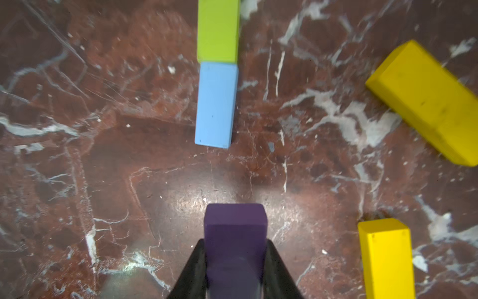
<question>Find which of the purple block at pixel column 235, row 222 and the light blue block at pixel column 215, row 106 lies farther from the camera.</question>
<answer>The light blue block</answer>
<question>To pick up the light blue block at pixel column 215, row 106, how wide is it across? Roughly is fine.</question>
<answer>3 cm</answer>
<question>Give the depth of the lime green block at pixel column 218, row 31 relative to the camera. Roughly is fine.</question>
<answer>12 cm</answer>
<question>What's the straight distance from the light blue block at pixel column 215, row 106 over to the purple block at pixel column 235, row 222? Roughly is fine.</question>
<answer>9 cm</answer>
